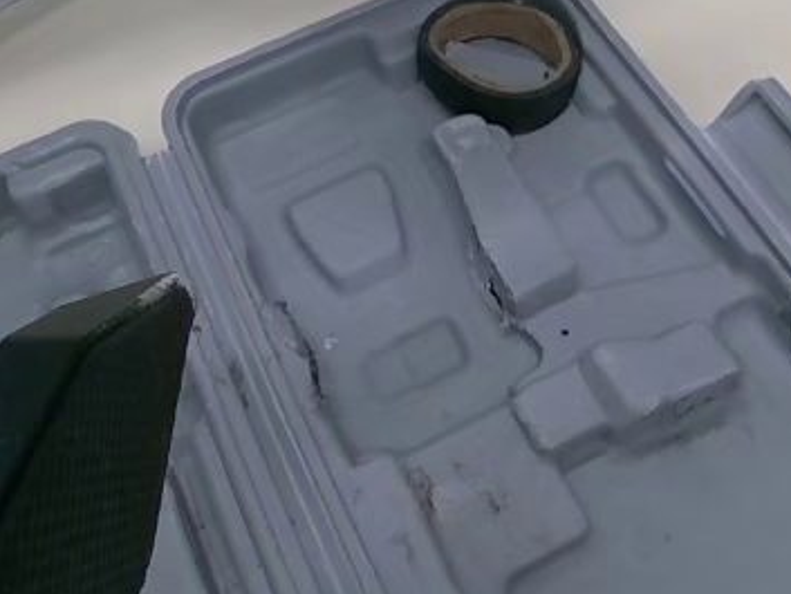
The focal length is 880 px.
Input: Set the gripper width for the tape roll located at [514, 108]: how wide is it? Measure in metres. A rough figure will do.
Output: 0.04
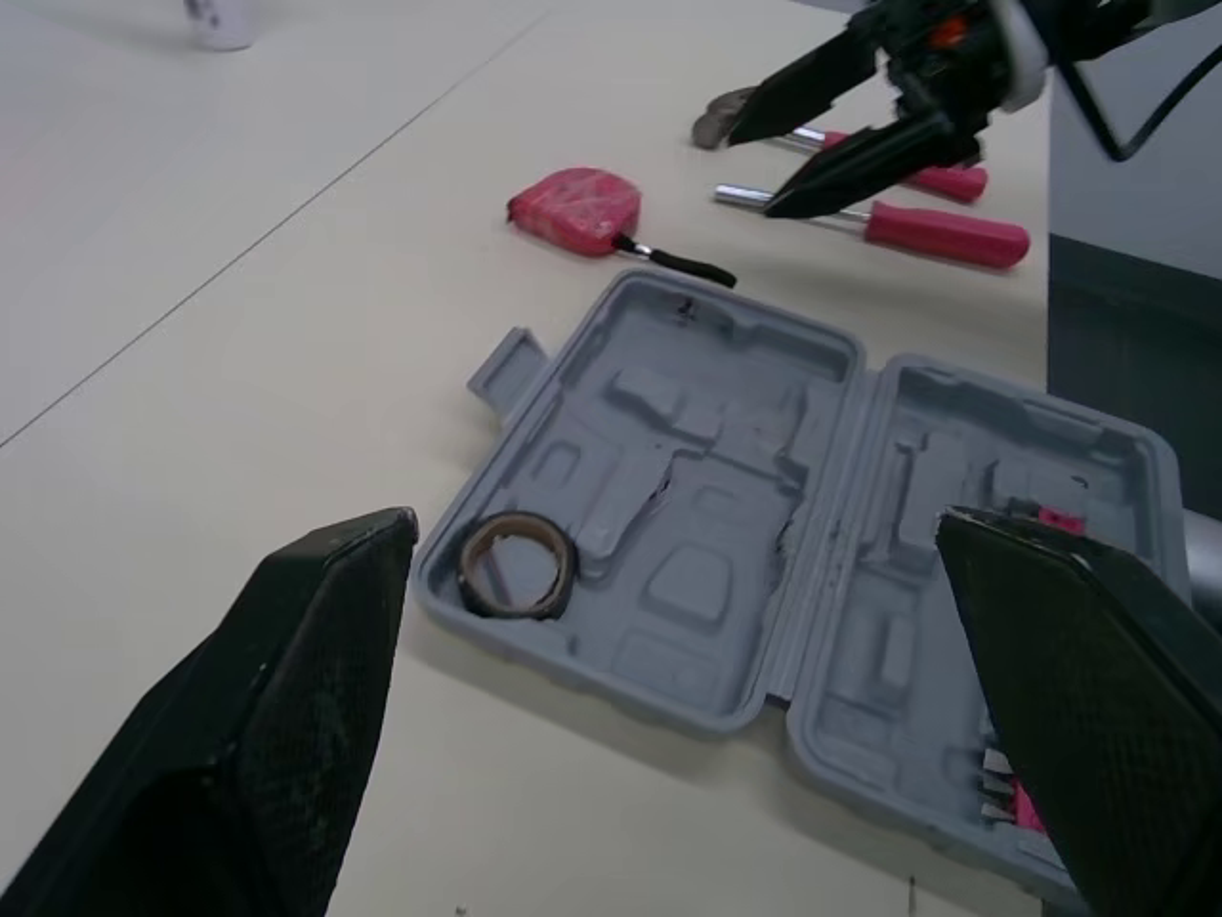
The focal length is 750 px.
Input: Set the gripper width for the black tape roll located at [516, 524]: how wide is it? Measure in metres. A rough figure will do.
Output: 0.04
